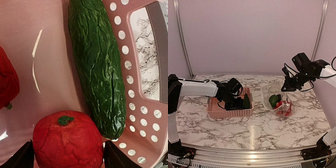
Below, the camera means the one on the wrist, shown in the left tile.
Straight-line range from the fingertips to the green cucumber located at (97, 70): 0.07 m.
